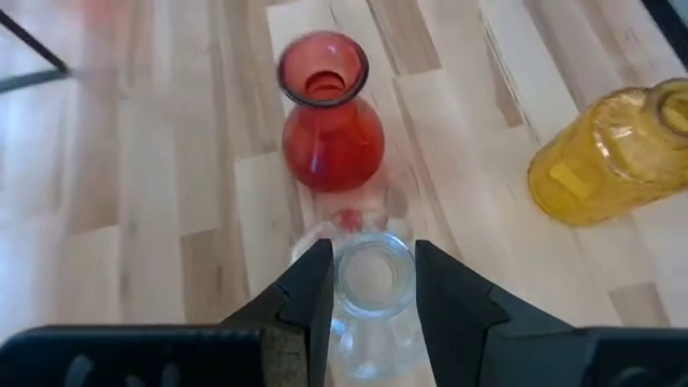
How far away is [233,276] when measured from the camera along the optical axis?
23.5cm

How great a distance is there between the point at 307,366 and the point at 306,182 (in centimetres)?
16.9

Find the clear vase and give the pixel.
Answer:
(371, 289)

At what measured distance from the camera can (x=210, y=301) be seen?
230 millimetres

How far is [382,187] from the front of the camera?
9.92 inches

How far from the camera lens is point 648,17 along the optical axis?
29.2cm

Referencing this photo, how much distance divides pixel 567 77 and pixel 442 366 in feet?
0.923

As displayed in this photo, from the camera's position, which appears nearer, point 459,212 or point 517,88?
point 459,212

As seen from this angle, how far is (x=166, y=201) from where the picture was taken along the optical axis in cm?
25.4

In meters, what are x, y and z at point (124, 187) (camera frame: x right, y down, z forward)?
(-0.167, -0.007, 0.260)

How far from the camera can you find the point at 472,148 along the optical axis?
0.850ft

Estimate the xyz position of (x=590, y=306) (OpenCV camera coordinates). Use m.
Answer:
(0.156, 0.070, 0.220)

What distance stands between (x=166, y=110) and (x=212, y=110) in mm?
39

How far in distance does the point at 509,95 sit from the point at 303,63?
0.601 ft

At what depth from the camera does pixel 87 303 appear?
9.16 inches

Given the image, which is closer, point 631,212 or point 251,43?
point 631,212

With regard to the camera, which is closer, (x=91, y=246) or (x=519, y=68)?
(x=91, y=246)

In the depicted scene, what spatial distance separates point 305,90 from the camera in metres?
0.167

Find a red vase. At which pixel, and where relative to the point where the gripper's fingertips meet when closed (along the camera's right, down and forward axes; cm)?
(330,112), offset (-1.8, -6.1, 6.4)
